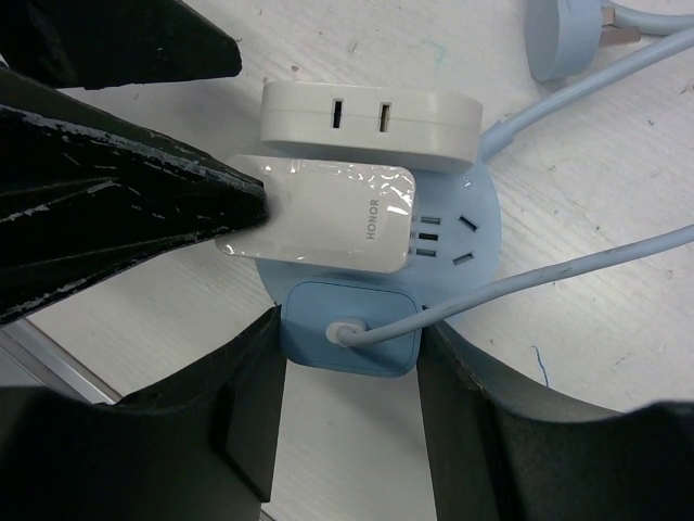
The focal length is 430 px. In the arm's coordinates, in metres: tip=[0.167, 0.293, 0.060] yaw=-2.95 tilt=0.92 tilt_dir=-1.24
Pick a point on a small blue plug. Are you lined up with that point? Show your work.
Small blue plug: pixel (352, 326)
Spot straight below the gripper: (351, 318)
Gap right in the picture: about 0.005 m
Gap up in the picture: about 0.000 m
Picture right, in the arm's axes = (cos(yaw), sin(yaw)) = (cos(-2.95), sin(-2.95)) = (-0.982, -0.190)
Picture up, in the arm's axes = (-sin(yaw), cos(yaw)) = (0.190, -0.982)
Move = gap right * picture right + gap up * picture up = 0.005 * (-0.982, -0.190) + 0.000 * (0.190, -0.982) = (-0.005, -0.001) m
Target = tip + move = (0.167, 0.293) + (-0.005, -0.001) = (0.162, 0.292) m
Length of the move = sqrt((-0.005)^2 + (-0.001)^2) = 0.005 m
Lined up (within 0.02 m)? 0.005 < 0.02, so yes
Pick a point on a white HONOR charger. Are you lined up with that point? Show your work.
White HONOR charger: pixel (336, 223)
Spot straight below the gripper: (351, 318)
Gap right in the picture: about 0.002 m
Gap up in the picture: about 0.028 m
Picture right, in the arm's axes = (cos(yaw), sin(yaw)) = (cos(-2.95), sin(-2.95)) = (-0.982, -0.190)
Picture up, in the arm's axes = (-sin(yaw), cos(yaw)) = (0.190, -0.982)
Move = gap right * picture right + gap up * picture up = 0.002 * (-0.982, -0.190) + 0.028 * (0.190, -0.982) = (0.003, -0.028) m
Target = tip + move = (0.167, 0.293) + (0.003, -0.028) = (0.170, 0.265) m
Length of the move = sqrt(0.003^2 + (-0.028)^2) = 0.028 m
Lined up (within 0.02 m)? 0.028 >= 0.02, so no
